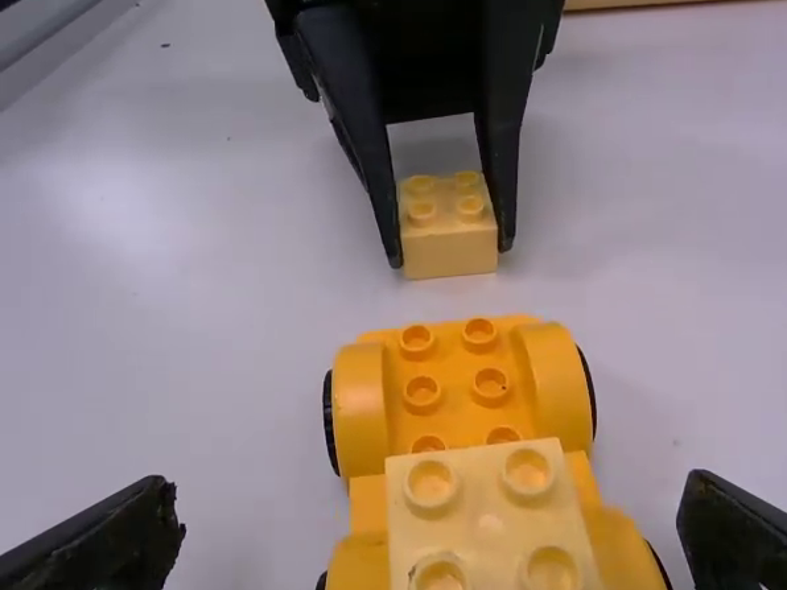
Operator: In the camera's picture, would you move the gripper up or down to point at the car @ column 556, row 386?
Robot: Up.
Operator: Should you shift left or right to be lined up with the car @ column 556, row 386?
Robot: Right.
